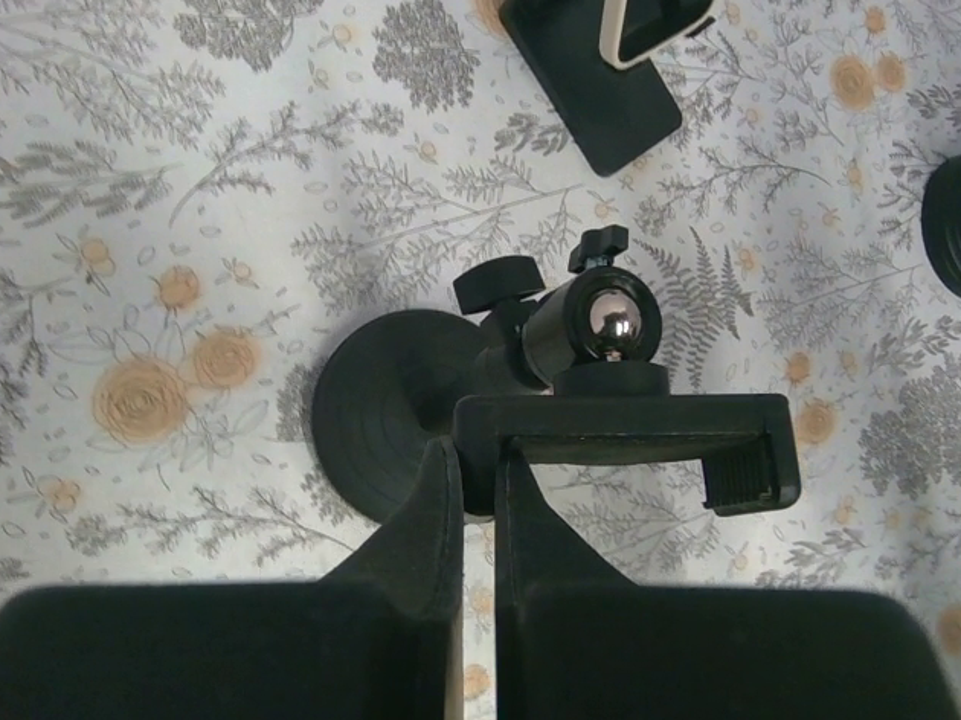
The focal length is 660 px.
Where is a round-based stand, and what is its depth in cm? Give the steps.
Pixel: (400, 362)
Opposite edges: (336, 489), (429, 311)
Size in pixels = √((429 - 336)² + (489 - 311)²) = 201 px
Physical size ≈ 10.1 cm
Depth = focal length · physical size / size in pixels = 660 · 10.1 / 201 = 33.2 cm
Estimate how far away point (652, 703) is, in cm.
3.0
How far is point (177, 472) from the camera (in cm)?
30.6
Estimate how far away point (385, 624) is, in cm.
4.0
